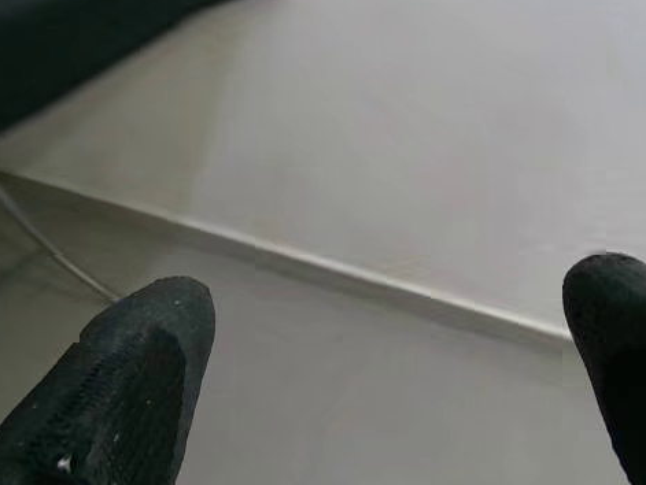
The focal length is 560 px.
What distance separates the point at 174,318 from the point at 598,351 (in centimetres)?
6.7

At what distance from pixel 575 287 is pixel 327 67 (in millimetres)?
849

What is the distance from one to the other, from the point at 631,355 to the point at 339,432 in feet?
2.92

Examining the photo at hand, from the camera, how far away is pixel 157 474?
0.08 metres

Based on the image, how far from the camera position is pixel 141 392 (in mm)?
71

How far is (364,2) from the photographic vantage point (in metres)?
0.81

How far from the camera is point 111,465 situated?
64mm

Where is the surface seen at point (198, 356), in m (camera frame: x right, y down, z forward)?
(-0.020, 0.018, 0.091)

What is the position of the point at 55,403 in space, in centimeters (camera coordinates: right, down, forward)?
(-3.0, 1.8, 6.4)

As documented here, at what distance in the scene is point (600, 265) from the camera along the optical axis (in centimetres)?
9.1

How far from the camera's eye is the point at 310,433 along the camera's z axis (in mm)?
915

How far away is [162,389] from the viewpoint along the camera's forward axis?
0.253 feet

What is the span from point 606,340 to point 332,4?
835 mm

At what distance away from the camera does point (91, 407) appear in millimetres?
64

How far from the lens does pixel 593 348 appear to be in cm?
9.0

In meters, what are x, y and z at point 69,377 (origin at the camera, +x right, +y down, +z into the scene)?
(-0.030, 0.016, 0.068)

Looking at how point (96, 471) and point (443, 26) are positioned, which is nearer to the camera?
point (96, 471)
